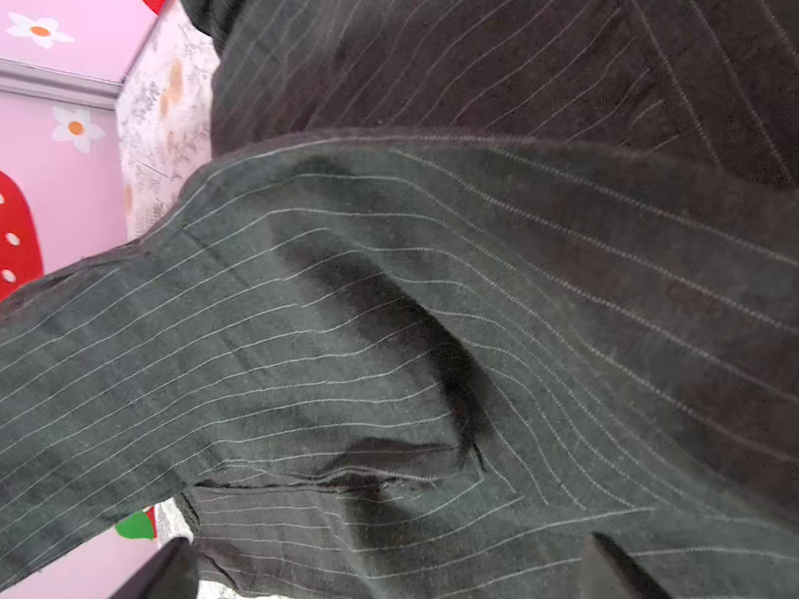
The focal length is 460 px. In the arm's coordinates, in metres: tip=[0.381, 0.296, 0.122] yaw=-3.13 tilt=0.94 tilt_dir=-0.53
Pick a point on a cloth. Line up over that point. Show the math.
Cloth: at (458, 338)
Where the gripper would land: (586, 457)
Gap right in the picture ≈ -0.045 m
Gap up in the picture ≈ 0.035 m
Picture right, in the arm's axes = (cos(yaw), sin(yaw)) = (cos(-3.13), sin(-3.13)) = (-1.000, -0.012)
Picture up, in the arm's axes = (-sin(yaw), cos(yaw)) = (0.012, -1.000)
Move = gap right × picture right + gap up × picture up = -0.045 × (-1.000, -0.012) + 0.035 × (0.012, -1.000) = (0.045, -0.034) m
New position = tip + move = (0.381, 0.296) + (0.045, -0.034) = (0.426, 0.262) m
Length of the move = √(0.045² + (-0.034)²) = 0.056 m
Lined up before moving (within 0.02 m)? 0.056 ≥ 0.02, so no
